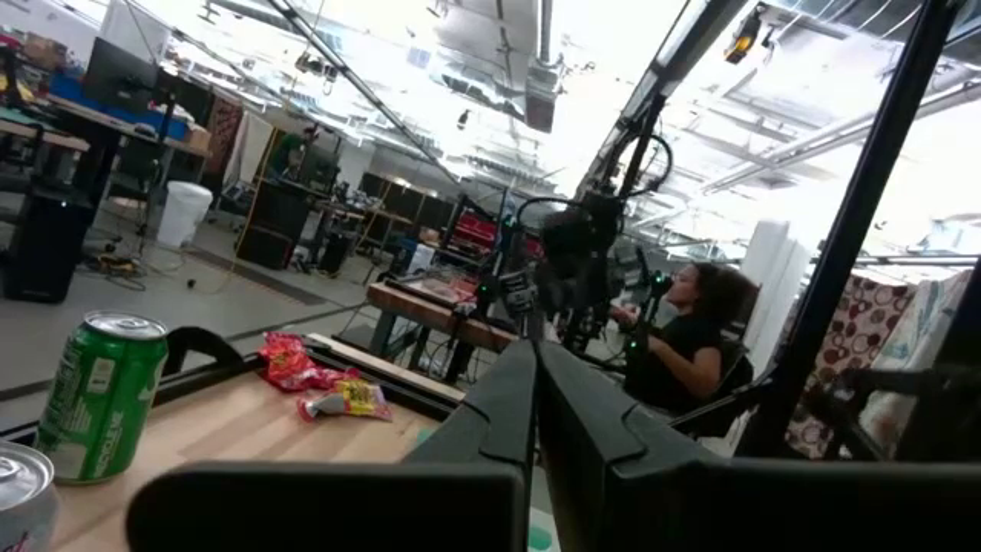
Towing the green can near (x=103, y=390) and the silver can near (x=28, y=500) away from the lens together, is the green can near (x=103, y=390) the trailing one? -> No
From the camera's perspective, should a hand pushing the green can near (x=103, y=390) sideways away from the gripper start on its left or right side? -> Right
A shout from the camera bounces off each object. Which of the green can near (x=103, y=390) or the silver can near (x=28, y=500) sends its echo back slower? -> The green can
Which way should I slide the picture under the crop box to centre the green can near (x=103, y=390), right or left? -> Right
